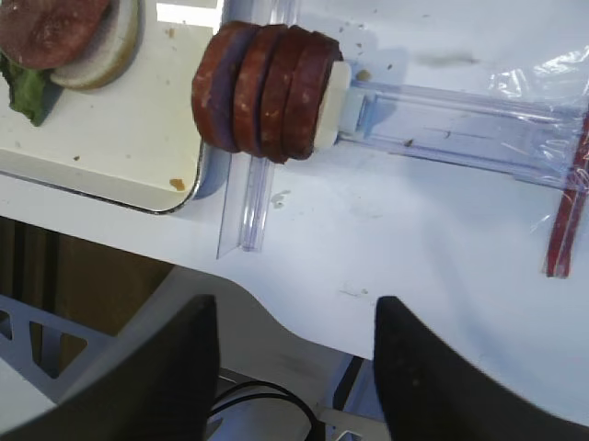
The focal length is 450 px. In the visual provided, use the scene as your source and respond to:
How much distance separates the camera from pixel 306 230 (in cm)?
26.9

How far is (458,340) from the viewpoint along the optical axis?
0.25m

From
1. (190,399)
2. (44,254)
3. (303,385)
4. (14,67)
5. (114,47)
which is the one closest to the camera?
(190,399)

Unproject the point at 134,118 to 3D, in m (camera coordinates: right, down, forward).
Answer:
(-0.104, -0.056, 0.289)

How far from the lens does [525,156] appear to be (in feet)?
0.75

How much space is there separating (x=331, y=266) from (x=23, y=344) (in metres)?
0.41

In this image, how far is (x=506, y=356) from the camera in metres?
0.24

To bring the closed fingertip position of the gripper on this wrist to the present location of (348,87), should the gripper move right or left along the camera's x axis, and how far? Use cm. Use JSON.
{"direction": "right", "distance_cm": 2.3}

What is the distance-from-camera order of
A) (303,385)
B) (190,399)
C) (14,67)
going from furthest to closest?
(303,385)
(14,67)
(190,399)

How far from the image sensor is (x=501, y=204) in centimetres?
23.5

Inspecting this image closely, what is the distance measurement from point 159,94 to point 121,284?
3.679 ft

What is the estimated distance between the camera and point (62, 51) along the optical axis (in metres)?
0.26

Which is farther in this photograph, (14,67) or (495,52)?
(14,67)

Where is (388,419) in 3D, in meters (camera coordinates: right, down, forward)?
(0.022, 0.050, 0.106)

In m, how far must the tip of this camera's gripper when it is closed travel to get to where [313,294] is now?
0.16

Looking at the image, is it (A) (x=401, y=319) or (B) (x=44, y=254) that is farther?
(B) (x=44, y=254)

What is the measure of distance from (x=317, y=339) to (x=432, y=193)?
113mm

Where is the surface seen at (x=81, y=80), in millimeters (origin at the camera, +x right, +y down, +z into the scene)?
(-132, -77, 278)

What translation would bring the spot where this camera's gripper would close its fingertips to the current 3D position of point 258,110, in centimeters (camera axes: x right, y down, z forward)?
(-1.7, -7.7, 8.6)

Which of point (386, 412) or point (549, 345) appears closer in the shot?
point (386, 412)

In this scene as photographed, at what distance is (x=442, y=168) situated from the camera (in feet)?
0.79

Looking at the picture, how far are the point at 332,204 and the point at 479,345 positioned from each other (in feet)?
0.37

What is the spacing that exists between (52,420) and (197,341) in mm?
35

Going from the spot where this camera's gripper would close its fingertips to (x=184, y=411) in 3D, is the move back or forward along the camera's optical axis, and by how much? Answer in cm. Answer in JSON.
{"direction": "back", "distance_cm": 2.8}

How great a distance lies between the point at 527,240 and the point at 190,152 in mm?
198

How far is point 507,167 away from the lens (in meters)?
0.23

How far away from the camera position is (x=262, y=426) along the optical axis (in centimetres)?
48.0
